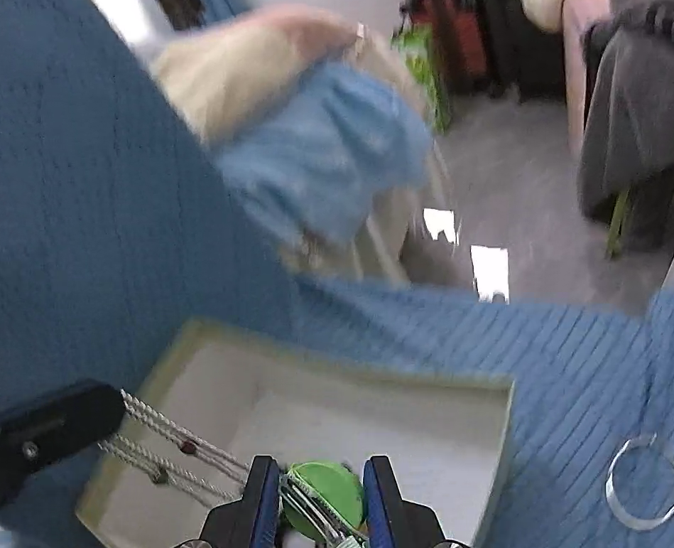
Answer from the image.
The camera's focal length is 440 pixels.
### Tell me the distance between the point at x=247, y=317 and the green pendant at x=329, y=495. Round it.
About 31 centimeters, straight-line.

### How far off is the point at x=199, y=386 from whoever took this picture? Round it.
Its depth is about 33 centimeters.

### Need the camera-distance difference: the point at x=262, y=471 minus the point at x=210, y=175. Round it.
Approximately -27 centimeters.

